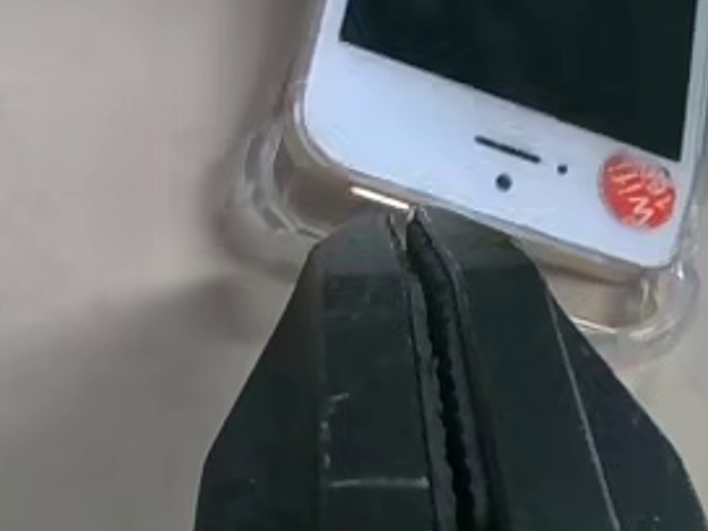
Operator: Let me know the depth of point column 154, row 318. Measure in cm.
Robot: 12.2 centimetres
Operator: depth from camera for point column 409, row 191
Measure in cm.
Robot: 12.3 centimetres
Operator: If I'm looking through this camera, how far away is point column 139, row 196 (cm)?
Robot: 12.7 centimetres
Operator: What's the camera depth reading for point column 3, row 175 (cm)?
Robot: 12.4 centimetres
